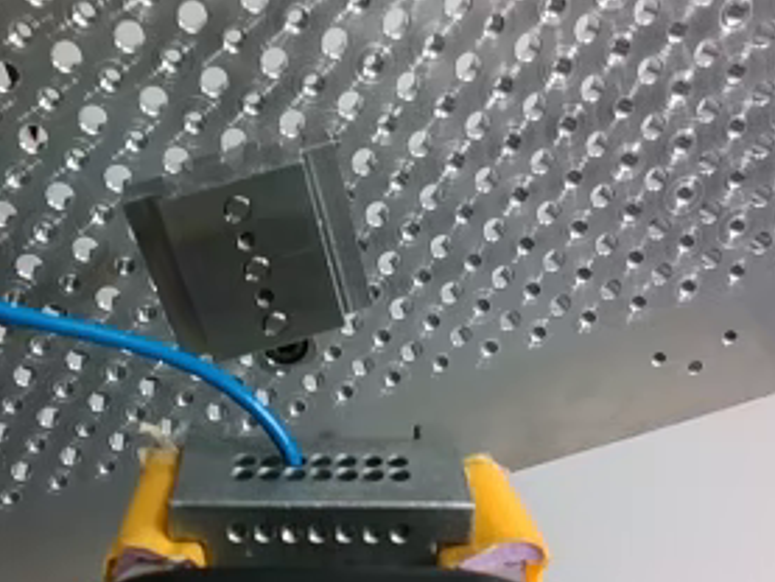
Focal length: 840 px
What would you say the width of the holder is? Just about 43 mm.
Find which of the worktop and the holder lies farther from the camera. The worktop, by depth.
